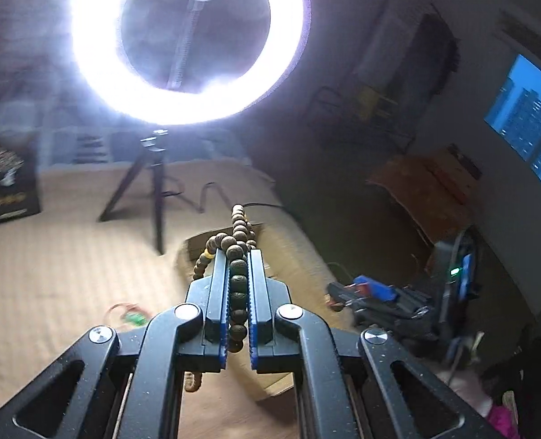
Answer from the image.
Where along the depth axis is pixel (369,124), counting from the camera? [metres] Return JSON.
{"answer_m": 2.116}
Answer this for the image: pixel (410,224) closer to the camera than pixel (118,306)? Return JSON.
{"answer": false}
the depth at pixel (187,345)? [metres] Return JSON.
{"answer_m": 0.071}
